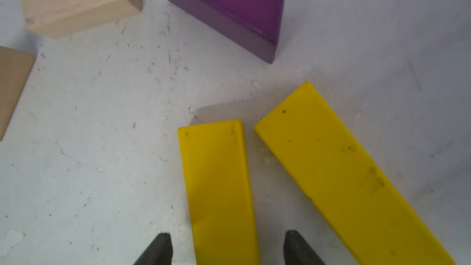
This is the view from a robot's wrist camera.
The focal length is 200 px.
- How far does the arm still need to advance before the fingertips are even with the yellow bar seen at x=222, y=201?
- 0.8 cm from the fingertips.
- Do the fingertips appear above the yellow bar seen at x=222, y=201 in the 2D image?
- No.
